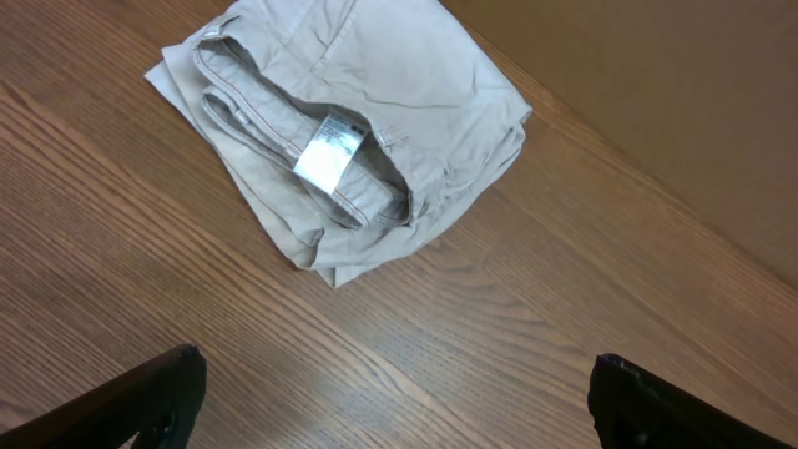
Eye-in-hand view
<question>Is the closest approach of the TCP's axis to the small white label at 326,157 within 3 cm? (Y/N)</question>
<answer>N</answer>
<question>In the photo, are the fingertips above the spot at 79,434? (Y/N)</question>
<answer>Y</answer>
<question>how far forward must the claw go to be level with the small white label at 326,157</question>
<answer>25.3 cm</answer>
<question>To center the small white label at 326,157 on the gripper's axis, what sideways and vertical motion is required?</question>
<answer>6.1 cm left, then 2.4 cm down</answer>
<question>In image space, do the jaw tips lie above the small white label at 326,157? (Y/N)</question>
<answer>N</answer>
